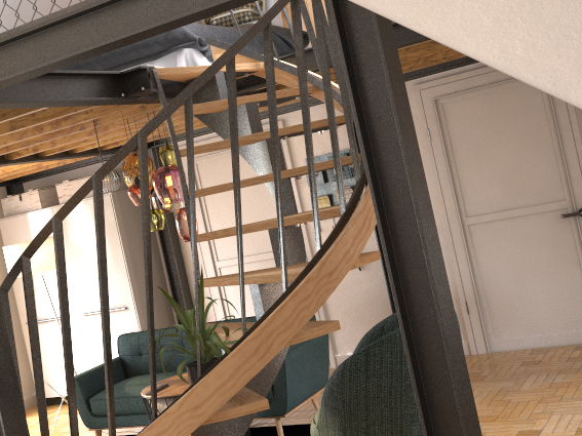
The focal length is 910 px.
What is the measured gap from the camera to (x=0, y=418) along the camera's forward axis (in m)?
3.65

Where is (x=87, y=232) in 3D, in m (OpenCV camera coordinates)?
(-1.97, 0.14, 8.70)

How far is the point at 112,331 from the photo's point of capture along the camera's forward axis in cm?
872

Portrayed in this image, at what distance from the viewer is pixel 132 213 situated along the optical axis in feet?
28.8

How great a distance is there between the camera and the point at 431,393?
2884mm

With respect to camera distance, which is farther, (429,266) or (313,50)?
(313,50)

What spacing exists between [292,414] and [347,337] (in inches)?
57.9

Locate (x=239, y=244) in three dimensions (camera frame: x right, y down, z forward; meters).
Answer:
(-0.21, 0.11, 3.76)

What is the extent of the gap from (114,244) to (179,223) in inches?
106

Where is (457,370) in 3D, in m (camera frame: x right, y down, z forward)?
(0.50, 0.46, 2.81)

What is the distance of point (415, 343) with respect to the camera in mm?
2885

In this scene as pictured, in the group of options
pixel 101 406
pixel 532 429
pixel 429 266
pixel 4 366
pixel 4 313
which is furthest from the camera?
pixel 101 406

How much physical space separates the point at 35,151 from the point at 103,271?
351 cm

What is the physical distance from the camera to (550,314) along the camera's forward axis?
7.47 m

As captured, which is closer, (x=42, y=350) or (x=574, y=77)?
(x=574, y=77)

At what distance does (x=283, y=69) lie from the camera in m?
5.43

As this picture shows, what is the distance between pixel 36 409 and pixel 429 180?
4.66 meters

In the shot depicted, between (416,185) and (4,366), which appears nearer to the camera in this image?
(416,185)

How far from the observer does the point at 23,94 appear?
13.7 ft

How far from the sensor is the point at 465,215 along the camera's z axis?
7648mm

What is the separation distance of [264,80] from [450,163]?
8.07ft

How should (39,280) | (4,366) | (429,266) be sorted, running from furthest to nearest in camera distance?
(39,280), (4,366), (429,266)

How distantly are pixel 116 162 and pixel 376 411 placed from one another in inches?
72.7
